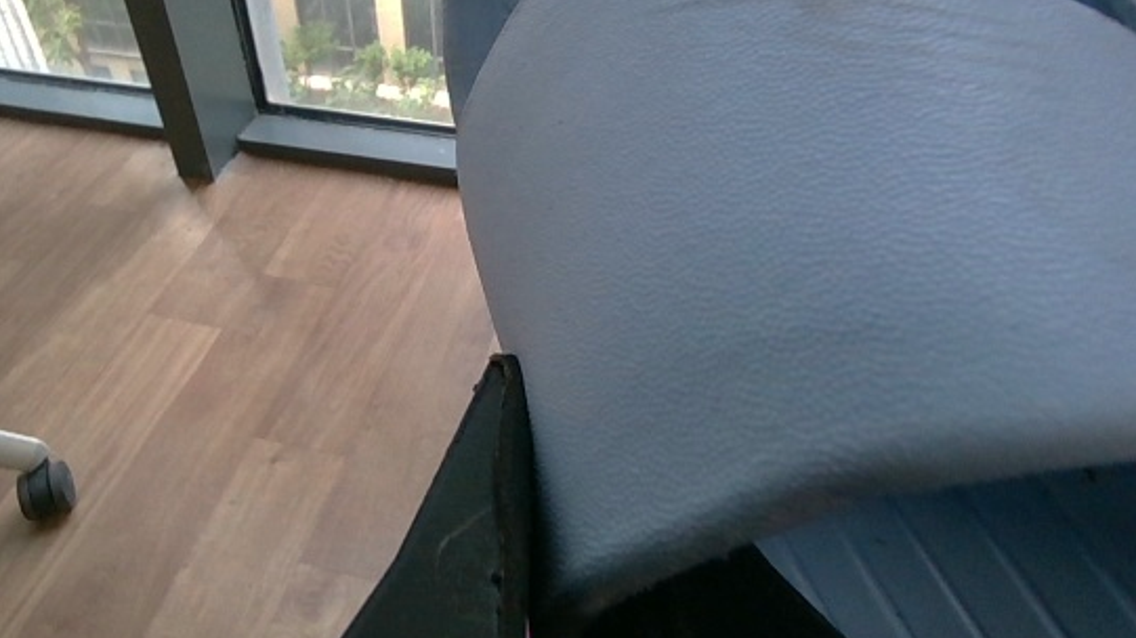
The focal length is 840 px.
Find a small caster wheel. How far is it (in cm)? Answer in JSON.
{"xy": [49, 485], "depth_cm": 80.4}
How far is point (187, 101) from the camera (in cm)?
124.6
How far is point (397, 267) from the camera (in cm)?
104.5
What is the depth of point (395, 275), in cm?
103.5
